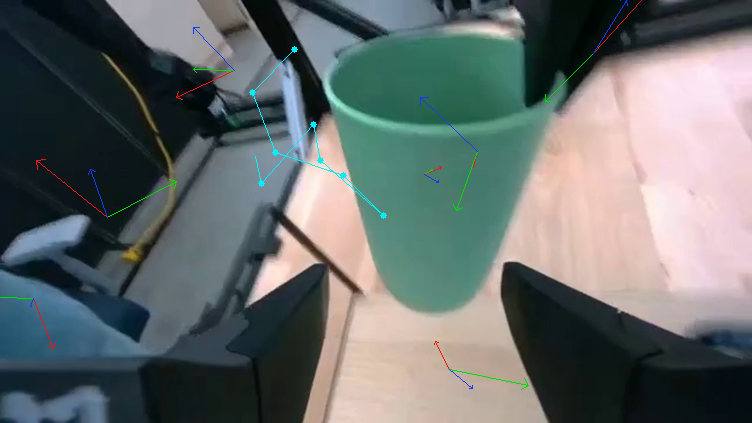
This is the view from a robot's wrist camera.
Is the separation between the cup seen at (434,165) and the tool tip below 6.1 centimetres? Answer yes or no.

Yes.

